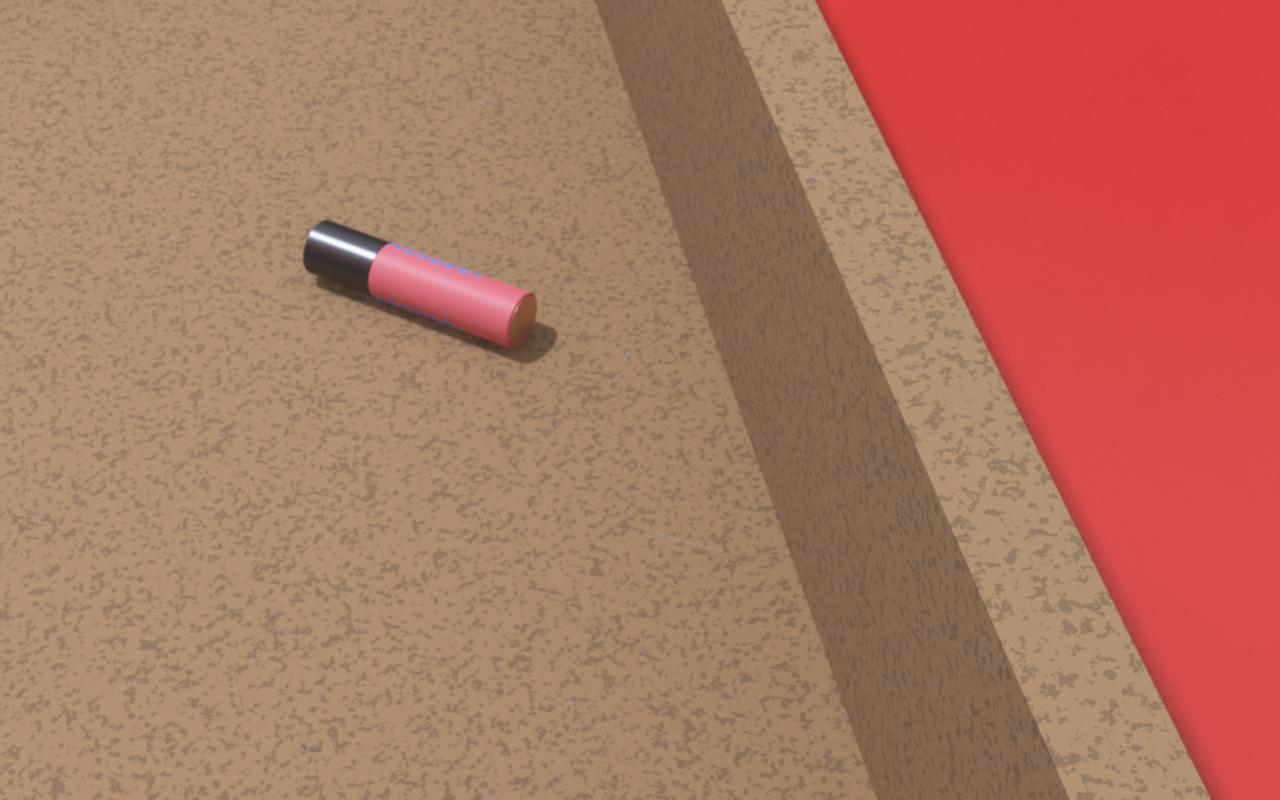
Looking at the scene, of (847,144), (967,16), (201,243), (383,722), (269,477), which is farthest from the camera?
(967,16)

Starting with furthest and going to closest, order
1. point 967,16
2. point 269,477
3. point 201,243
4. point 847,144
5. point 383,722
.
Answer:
point 967,16
point 201,243
point 269,477
point 383,722
point 847,144

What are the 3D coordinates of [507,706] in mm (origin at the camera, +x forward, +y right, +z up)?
(283, -20, -46)

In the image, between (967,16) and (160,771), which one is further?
(967,16)

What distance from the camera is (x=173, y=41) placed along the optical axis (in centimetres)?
40.4

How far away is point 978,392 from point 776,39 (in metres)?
0.076

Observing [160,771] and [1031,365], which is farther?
[1031,365]

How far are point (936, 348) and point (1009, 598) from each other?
0.128 feet

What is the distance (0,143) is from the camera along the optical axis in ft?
1.247

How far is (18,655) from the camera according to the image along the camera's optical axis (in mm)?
291

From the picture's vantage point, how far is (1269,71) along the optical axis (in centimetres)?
39.5

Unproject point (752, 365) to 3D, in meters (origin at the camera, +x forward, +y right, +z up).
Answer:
(0.308, 0.018, 0.006)

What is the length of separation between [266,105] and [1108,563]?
0.194 metres

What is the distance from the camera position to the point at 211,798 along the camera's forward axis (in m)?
0.273

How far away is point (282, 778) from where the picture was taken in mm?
275

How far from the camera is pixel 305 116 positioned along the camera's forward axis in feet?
1.262

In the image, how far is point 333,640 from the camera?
292 millimetres

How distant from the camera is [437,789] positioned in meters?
0.274

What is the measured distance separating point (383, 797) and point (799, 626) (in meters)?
0.069

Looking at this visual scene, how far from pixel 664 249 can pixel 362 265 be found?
5.7cm

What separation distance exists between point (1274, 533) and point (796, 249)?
0.102 meters

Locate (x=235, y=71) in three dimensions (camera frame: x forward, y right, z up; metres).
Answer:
(0.396, -0.085, 0.069)
